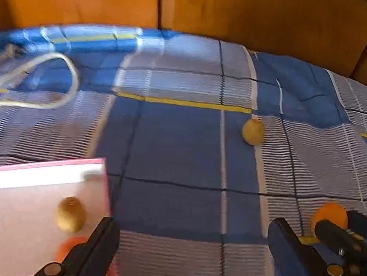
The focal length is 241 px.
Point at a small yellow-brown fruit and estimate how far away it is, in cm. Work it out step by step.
Pixel: (252, 131)
Opposite edges: (253, 117), (253, 145)
Apparent span = 145 - 117 = 28 px
Physical span ≈ 3.0 cm
Depth = focal length · physical span / apparent span = 241 · 3.0 / 28 = 25.8 cm
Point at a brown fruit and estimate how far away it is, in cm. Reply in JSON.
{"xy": [70, 214], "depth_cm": 16.2}
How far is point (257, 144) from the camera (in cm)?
25.5
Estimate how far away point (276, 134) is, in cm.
26.7
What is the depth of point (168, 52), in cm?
33.6
